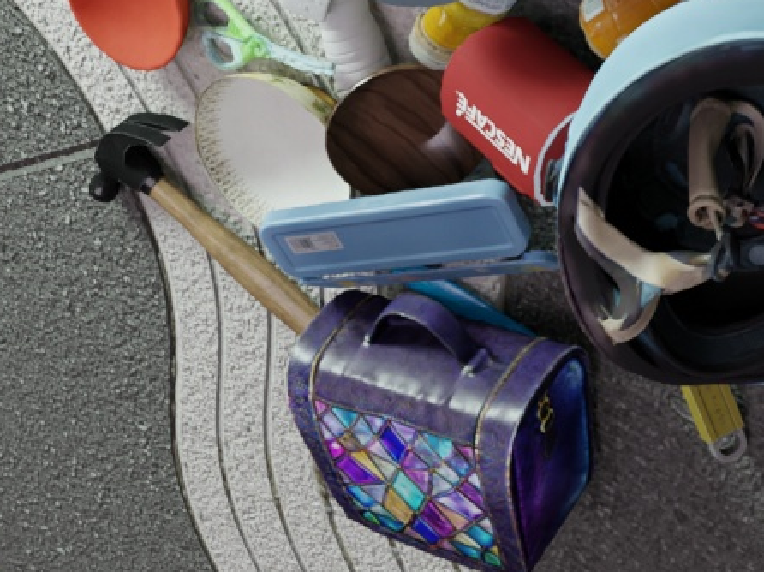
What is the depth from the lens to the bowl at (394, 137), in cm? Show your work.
Edges: (327, 155), (481, 156)
Physical span across the line of sight ≈ 11.1 cm
Apparent span = √((481 - 327)² + (156 - 155)²) = 154 px
Focal length ≈ 1570 px
Depth = focal length × physical span / apparent span = 1570 × 11.1 / 154 = 113.2 cm
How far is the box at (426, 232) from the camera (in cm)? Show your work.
Edges: (260, 246), (530, 223)
Physical span across the line of sight ≈ 19.8 cm
Apparent span = √((530 - 260)² + (246 - 223)²) = 271 px
Depth = focal length × physical span / apparent span = 1570 × 19.8 / 271 = 114.7 cm
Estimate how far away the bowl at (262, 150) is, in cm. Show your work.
Edges: (247, 72), (291, 208)
Physical span across the line of sight ≈ 11.0 cm
Apparent span = √((291 - 247)² + (208 - 72)²) = 143 px
Depth = focal length × physical span / apparent span = 1570 × 11.0 / 143 = 120.8 cm
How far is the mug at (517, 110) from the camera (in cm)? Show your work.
Edges: (449, 59), (564, 153)
Physical span across the line of sight ≈ 9.9 cm
Apparent span = √((564 - 449)² + (153 - 59)²) = 149 px
Depth = focal length × physical span / apparent span = 1570 × 9.9 / 149 = 104.3 cm
